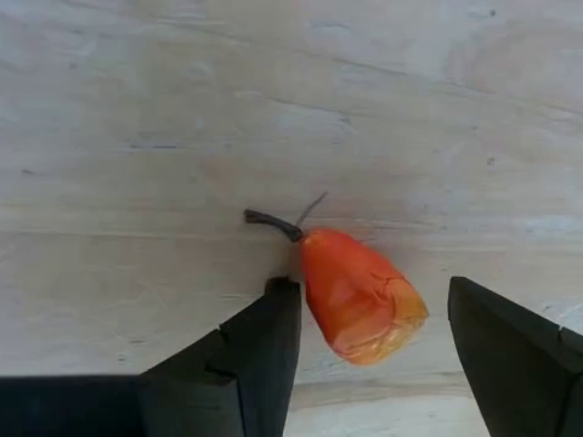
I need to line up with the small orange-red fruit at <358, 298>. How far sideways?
left: 0.004 m
